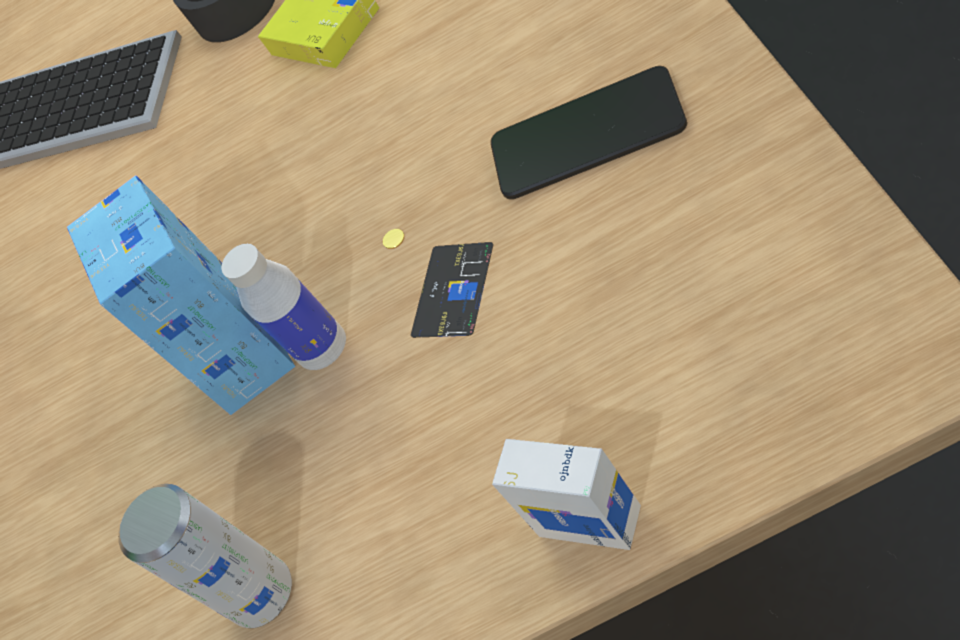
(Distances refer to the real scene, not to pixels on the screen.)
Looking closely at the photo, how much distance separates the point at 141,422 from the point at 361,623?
0.296 metres

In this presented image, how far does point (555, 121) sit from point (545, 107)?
0.031m

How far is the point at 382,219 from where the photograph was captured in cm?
99.3

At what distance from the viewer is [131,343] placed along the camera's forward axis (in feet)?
3.390

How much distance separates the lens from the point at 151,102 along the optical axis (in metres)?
1.193

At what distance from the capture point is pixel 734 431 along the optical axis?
76.2 cm

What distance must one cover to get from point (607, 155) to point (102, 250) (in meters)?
0.387

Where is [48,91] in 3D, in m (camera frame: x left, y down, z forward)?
(0.468, -0.248, 1.278)

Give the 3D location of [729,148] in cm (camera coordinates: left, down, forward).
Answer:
(-18.8, -12.9, 88.9)

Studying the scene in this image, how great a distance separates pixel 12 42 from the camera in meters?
1.397

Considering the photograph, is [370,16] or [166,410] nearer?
[166,410]

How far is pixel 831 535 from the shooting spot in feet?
5.173

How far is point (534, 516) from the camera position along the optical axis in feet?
2.435

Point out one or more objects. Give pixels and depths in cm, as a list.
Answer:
- phone (587, 132): 94.3 cm
- coin (393, 239): 97.3 cm

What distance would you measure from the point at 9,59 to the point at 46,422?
0.559m

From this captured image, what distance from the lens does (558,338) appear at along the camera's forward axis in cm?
85.7

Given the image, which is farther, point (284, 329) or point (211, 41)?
point (211, 41)

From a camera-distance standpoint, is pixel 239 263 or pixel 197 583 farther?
pixel 239 263
